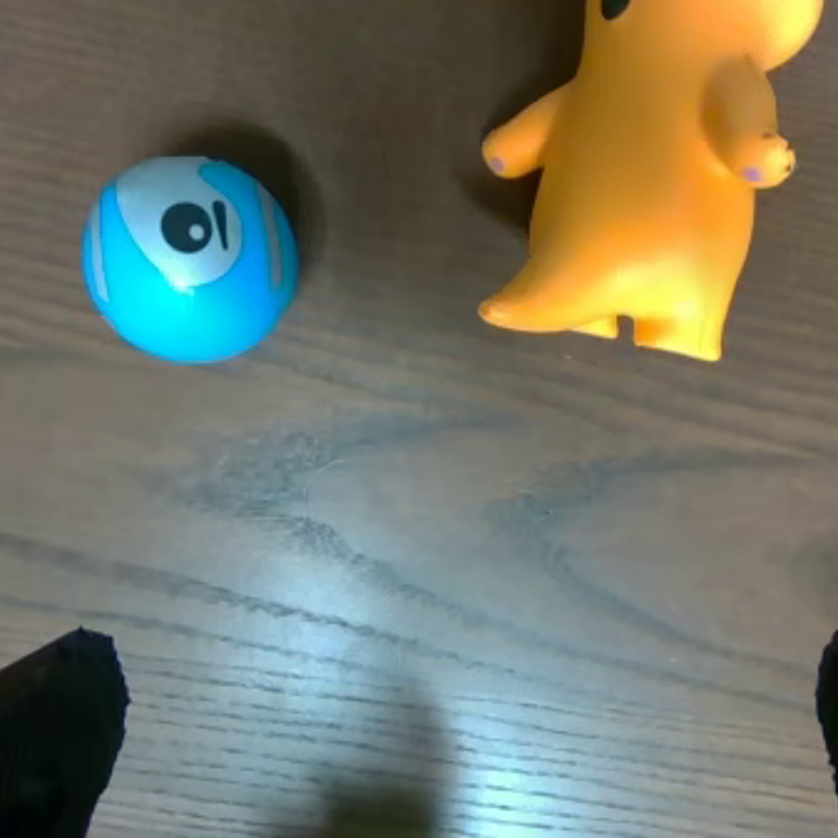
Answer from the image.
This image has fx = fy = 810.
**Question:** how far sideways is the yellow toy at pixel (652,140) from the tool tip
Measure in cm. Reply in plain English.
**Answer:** The horizontal offset in the image from the tool tip to the yellow toy at pixel (652,140) is 4.9 centimetres right.

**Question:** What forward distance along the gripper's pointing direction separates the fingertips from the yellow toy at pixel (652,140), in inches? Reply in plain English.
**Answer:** Looking down the gripper's axis, the fingertips are behind the yellow toy at pixel (652,140) by 5.8 inches.

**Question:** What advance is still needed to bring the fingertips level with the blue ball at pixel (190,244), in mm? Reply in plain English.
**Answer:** Measured along the approach axis, the fingertips are short of the blue ball at pixel (190,244) by 132 millimetres.

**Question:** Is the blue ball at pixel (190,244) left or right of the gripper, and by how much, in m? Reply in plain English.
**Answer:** The horizontal offset in the image from the tool tip to the blue ball at pixel (190,244) is 0.070 metres left.

